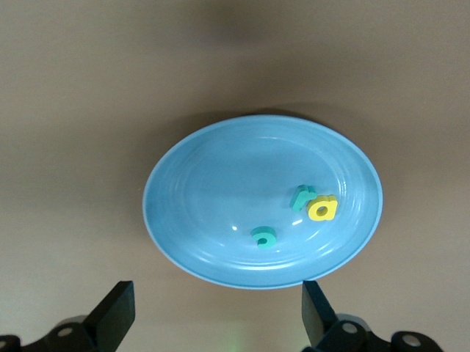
- tool-frame planar gripper move to the blue plate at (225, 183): right by 0 mm; up by 51 mm
- the blue plate forward separation from fingertips along the gripper's pointing direction: 82 mm
